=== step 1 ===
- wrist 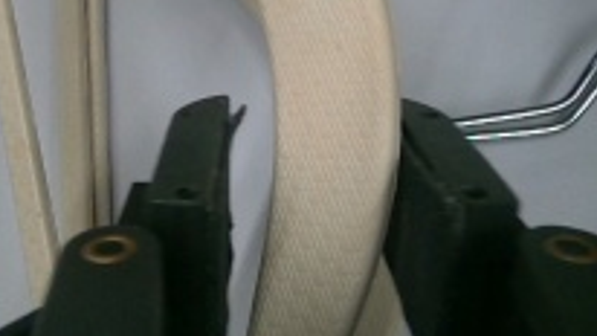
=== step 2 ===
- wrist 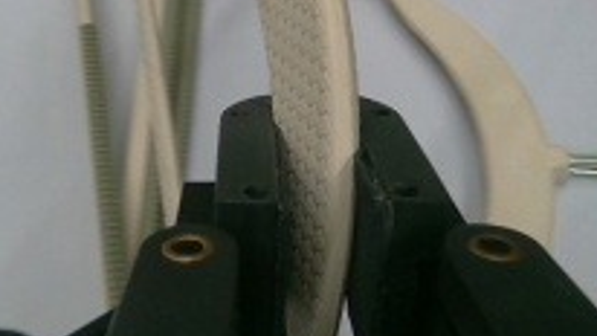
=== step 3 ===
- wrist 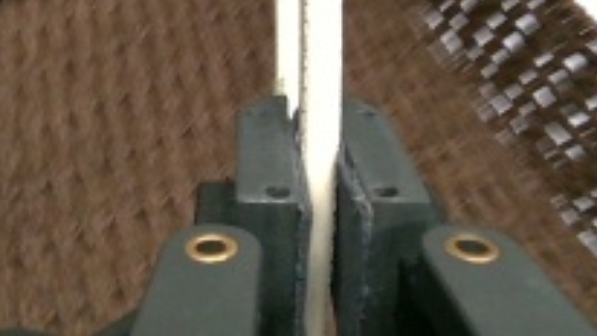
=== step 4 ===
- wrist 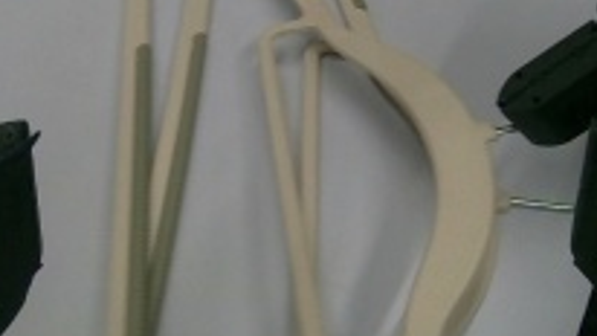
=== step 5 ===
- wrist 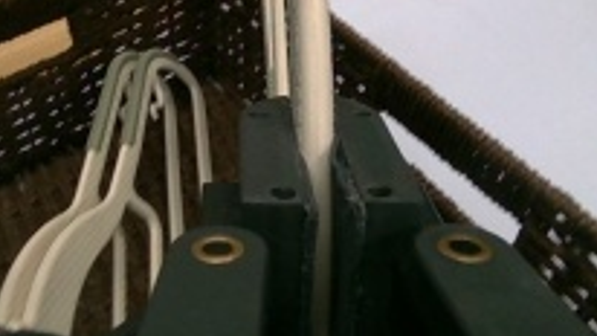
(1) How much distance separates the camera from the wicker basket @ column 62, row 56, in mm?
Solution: 328
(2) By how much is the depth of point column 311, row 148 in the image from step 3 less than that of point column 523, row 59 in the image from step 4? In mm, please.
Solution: 194
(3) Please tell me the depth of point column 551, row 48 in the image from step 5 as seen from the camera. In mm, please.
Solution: 464
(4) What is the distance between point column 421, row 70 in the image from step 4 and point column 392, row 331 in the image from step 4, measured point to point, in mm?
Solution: 117
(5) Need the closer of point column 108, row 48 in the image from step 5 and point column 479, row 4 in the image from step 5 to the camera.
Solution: point column 108, row 48 in the image from step 5
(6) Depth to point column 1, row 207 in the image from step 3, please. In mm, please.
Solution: 235
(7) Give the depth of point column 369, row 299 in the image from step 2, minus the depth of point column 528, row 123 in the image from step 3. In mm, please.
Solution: -190
